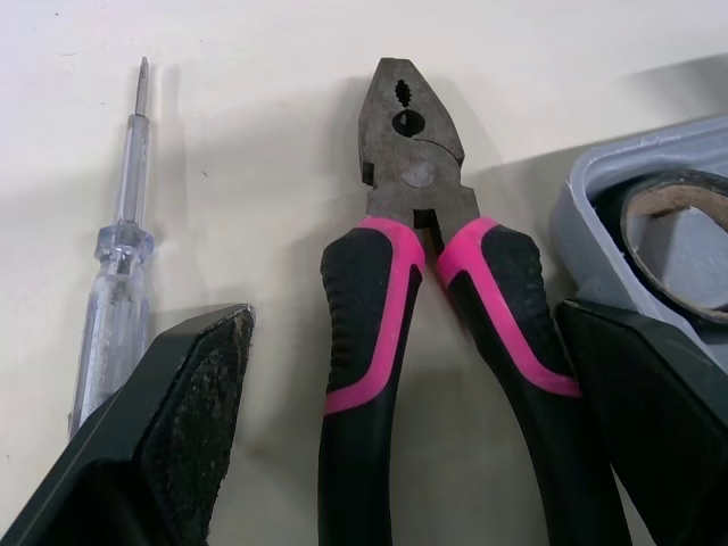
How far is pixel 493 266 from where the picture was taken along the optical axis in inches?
3.73

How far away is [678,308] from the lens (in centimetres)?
9.7

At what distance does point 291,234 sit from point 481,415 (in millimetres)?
64

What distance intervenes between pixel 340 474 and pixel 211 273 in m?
0.059

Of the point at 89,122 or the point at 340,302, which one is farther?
the point at 89,122

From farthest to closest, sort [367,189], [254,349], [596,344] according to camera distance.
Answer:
1. [367,189]
2. [254,349]
3. [596,344]

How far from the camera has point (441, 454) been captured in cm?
9.5

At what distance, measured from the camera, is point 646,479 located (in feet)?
0.227

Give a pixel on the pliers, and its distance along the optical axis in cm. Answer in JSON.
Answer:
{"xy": [375, 308], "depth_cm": 8.8}

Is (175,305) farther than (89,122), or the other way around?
(89,122)

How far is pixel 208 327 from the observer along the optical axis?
0.080 meters

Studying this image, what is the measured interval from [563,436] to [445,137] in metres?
0.073

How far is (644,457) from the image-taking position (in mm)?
69

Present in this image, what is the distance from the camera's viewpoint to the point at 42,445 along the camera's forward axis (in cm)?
9.0

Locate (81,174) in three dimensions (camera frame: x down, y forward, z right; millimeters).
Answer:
(-27, 122, -79)

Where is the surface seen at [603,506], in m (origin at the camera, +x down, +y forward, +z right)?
(0.038, 0.073, 0.039)

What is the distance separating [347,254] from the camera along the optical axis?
0.299 feet
